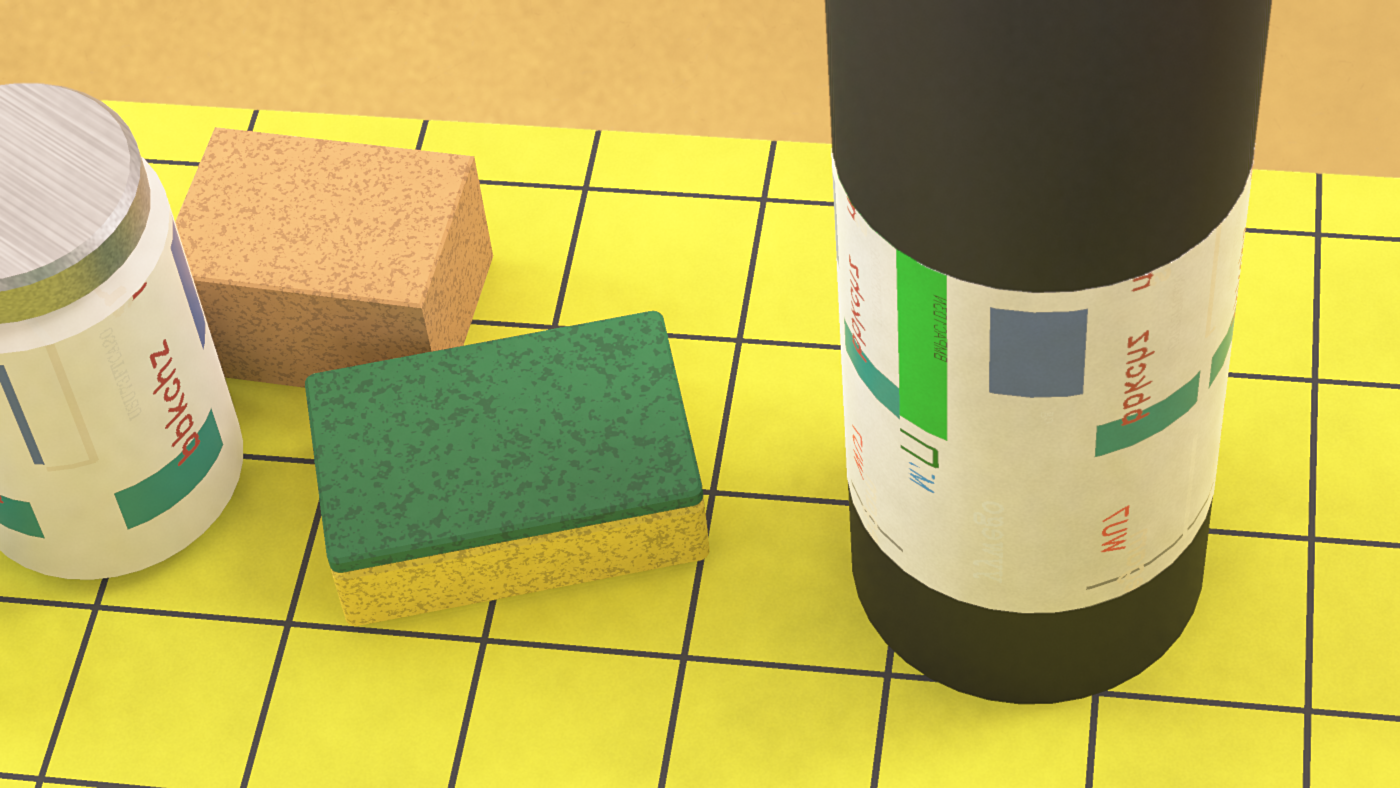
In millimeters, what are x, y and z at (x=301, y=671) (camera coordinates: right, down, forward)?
(-99, 69, 725)

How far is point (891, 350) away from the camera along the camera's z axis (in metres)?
0.621

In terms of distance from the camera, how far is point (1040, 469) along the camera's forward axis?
629 millimetres

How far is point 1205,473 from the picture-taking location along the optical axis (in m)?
0.667

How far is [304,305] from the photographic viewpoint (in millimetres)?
750

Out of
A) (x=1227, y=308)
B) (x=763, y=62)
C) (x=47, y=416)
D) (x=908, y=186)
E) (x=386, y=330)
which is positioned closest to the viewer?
(x=908, y=186)

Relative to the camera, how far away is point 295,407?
0.776m

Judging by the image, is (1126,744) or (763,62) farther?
(763,62)

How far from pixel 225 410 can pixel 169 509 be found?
1.17 inches

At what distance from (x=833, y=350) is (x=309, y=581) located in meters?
0.151

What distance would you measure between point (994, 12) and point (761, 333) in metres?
0.265

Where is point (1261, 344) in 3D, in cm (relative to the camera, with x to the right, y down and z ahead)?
(14.8, -1.3, 76.7)

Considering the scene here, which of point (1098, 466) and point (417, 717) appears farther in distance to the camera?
point (417, 717)

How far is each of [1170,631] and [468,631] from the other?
0.173 meters

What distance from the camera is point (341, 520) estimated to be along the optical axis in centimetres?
71.5

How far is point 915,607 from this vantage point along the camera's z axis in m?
0.691

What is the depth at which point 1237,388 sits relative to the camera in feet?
2.490
